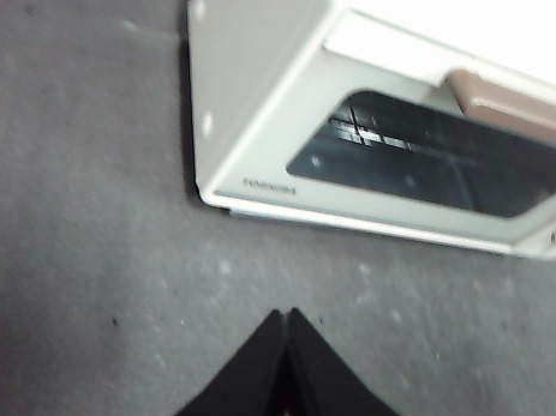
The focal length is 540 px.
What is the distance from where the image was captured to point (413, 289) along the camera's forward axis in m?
0.460

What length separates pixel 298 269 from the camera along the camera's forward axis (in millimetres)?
413

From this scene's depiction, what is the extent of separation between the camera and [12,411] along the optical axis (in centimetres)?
27.7

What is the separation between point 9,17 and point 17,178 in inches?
5.82

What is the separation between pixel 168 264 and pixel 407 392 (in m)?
0.196

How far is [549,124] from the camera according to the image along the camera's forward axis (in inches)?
11.71

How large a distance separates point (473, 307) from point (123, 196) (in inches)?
12.39

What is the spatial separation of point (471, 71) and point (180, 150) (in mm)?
225

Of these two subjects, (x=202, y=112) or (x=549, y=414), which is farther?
(x=549, y=414)

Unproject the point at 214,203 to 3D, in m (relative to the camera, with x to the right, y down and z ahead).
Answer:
(-0.044, -0.003, 0.375)

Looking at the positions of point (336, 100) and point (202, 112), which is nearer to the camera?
point (336, 100)

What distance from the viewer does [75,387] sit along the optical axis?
29.7 centimetres

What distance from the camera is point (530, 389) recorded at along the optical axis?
46.2cm

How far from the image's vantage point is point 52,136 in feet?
1.231

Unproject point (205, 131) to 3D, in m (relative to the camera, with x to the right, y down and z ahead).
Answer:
(-0.049, -0.053, 0.372)

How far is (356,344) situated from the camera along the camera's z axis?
1.313 feet

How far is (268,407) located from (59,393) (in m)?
0.235

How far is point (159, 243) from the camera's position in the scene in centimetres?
36.8

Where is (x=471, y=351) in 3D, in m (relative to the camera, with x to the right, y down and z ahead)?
(0.160, 0.119, 0.453)

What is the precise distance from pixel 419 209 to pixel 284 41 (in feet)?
0.645

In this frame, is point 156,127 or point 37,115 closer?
point 37,115

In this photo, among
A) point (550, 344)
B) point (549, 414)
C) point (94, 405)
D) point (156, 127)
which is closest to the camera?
point (94, 405)

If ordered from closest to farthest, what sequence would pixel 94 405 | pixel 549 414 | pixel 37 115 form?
pixel 94 405 → pixel 37 115 → pixel 549 414
